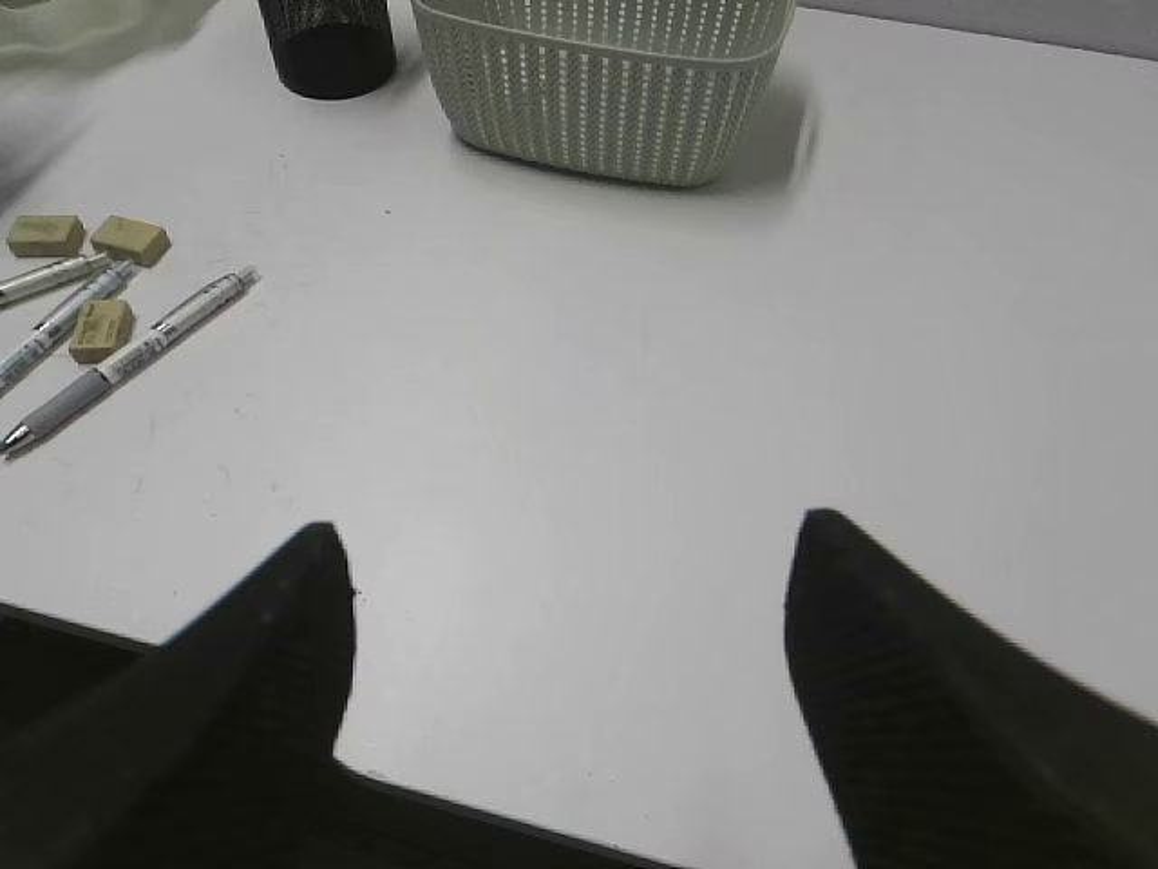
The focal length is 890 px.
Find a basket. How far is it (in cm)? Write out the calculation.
Location: (597, 84)
Endpoints: (436, 94), (755, 94)
Size in the image = 755 - 436 = 319 px
Real size: about 18.0 cm
Depth = focal length * real size / size in the image = 890 * 18.0 / 319 = 50.2 cm
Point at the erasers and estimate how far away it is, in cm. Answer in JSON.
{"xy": [46, 234], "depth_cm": 46.7}
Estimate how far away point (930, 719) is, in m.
0.081
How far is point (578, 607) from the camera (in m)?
0.354
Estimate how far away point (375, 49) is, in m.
0.561
